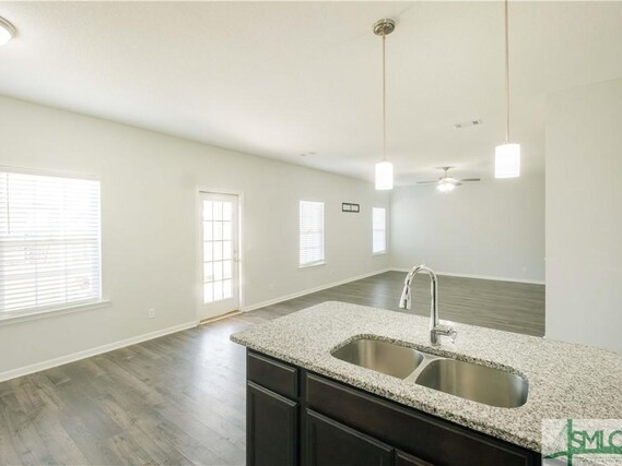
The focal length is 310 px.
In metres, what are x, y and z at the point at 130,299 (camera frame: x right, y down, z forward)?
(-2.28, 0.84, 3.83)

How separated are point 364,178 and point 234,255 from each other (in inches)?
178

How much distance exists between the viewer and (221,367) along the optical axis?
3.25 m

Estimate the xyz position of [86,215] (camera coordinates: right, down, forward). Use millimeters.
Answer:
(-2557, -199, 3446)

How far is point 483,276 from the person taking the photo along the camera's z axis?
867cm

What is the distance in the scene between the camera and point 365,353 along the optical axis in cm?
178

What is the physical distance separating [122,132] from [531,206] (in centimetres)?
893

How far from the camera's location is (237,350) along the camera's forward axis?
144 inches

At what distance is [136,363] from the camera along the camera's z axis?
3.28m

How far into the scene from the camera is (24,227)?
9.82 ft

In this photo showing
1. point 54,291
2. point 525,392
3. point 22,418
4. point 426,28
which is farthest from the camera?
point 54,291

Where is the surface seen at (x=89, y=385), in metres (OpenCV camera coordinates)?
(-2.07, 1.43, 2.82)

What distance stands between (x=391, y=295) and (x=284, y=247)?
256cm

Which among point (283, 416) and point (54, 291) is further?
point (54, 291)

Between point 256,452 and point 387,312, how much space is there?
1.18m

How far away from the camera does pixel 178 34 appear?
1965mm

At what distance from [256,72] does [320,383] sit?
2299mm

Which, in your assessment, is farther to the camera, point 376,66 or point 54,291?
point 54,291

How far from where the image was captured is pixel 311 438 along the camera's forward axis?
4.67 feet

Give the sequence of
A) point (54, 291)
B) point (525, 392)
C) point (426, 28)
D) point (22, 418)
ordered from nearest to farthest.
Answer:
point (525, 392)
point (426, 28)
point (22, 418)
point (54, 291)

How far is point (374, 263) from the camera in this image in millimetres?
9361

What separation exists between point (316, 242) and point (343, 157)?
2.18m

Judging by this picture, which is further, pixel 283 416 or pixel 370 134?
pixel 370 134
